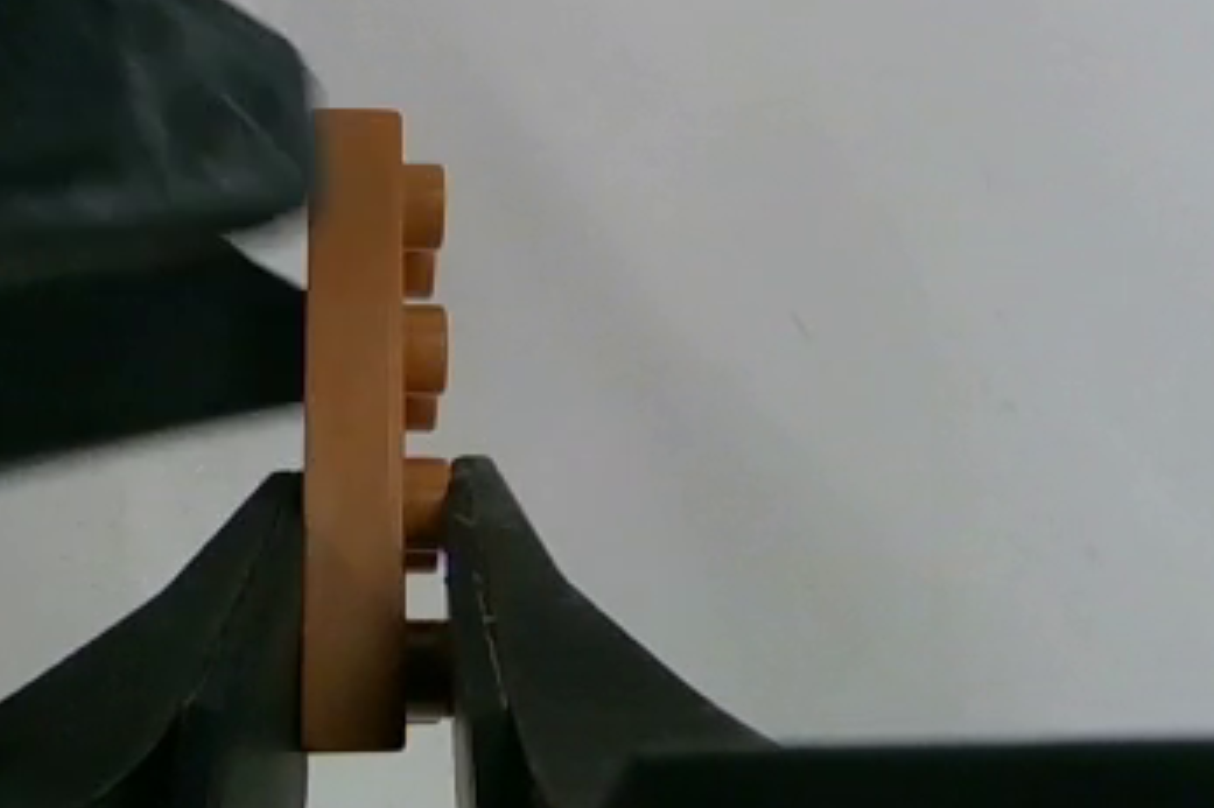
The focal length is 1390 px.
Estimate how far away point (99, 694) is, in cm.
8.5
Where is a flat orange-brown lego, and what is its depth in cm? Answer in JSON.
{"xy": [362, 383], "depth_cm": 13.3}
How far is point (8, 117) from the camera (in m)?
0.090
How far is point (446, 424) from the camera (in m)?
0.429
